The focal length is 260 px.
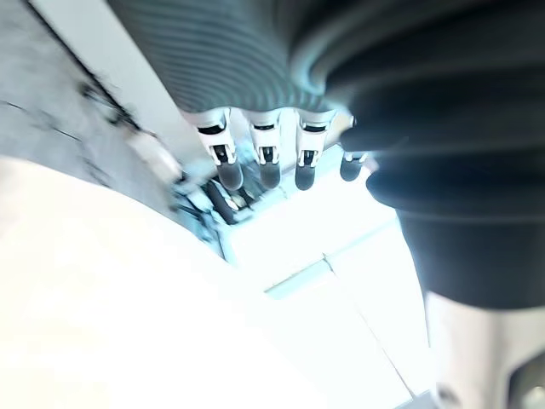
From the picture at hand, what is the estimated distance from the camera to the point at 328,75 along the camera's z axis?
0.205ft

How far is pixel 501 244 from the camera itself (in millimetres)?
62

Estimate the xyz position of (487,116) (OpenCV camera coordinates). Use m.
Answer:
(0.039, -0.018, 0.048)

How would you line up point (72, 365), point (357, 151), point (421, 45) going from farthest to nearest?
point (72, 365)
point (357, 151)
point (421, 45)

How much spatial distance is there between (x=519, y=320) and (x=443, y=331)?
0.021m

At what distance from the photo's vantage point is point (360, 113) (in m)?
0.065

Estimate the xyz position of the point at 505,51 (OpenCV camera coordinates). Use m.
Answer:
(0.037, -0.026, 0.042)

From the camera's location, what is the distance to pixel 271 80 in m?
0.078

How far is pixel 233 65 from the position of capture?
0.245 feet

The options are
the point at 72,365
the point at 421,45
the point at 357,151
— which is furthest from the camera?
the point at 72,365

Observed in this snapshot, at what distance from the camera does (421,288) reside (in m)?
0.086

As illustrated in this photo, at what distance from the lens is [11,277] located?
135 millimetres

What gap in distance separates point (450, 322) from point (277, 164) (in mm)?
123

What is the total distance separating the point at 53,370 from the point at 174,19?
15.9 cm

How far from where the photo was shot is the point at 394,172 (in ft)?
0.227

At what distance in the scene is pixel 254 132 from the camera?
147 mm

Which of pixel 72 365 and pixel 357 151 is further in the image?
pixel 72 365

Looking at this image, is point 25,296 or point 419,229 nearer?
point 419,229

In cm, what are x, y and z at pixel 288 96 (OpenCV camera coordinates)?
(0.3, -3.8, 8.4)

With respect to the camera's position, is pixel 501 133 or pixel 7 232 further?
pixel 7 232

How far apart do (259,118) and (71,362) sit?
15.3 centimetres

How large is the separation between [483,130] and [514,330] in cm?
5.7

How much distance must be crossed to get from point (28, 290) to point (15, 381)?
0.046 m
